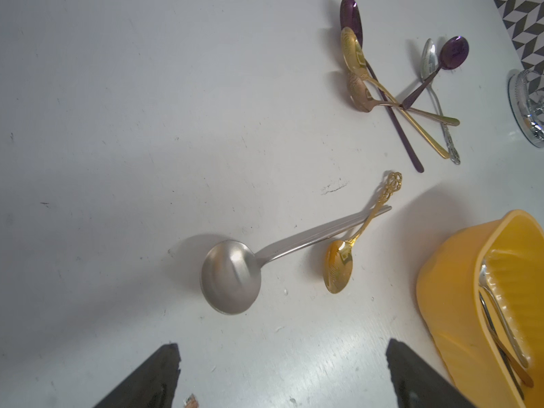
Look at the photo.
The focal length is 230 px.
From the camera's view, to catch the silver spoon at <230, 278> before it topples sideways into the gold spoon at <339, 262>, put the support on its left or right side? right
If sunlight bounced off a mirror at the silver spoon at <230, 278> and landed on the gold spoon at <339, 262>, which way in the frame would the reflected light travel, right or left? right
